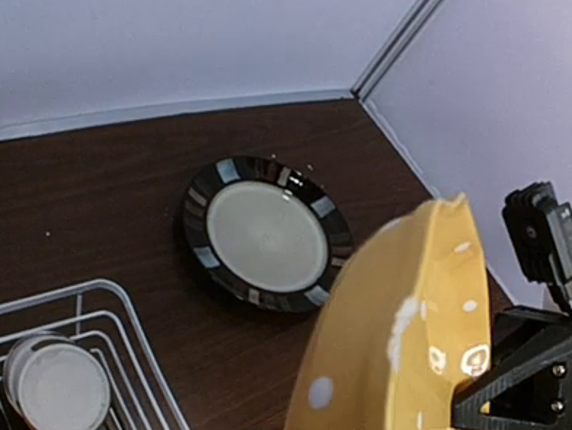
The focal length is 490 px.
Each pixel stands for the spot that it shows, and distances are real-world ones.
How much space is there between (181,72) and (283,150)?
188mm

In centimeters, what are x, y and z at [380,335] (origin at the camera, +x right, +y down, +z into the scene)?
(1.8, 2.3, 9.0)

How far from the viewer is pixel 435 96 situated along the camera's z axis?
0.836 meters

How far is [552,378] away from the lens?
220 mm

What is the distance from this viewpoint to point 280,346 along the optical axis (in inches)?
20.51

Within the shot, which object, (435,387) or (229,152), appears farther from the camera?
(229,152)

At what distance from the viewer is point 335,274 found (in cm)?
59.3

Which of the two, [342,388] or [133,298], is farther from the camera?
[133,298]

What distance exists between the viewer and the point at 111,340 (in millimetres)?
442

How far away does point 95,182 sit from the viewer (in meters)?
0.539

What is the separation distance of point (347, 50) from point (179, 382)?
2.001ft

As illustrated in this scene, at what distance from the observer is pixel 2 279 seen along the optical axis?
42.4cm

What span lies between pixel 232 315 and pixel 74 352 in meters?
0.234

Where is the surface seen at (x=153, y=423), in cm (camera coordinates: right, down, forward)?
(-12.6, 18.8, 41.3)

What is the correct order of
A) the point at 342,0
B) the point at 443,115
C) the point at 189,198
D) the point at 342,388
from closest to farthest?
the point at 342,388, the point at 189,198, the point at 342,0, the point at 443,115

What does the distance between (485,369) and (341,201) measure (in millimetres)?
497

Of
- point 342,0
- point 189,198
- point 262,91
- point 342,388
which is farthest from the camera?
point 262,91

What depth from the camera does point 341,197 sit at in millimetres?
714

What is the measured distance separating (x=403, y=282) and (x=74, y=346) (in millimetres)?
273

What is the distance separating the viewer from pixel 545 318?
250 millimetres

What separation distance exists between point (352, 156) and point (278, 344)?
0.371m

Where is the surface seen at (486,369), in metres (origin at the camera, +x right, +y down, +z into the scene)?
(0.098, 0.078, 0.221)

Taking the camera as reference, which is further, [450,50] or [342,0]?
[450,50]
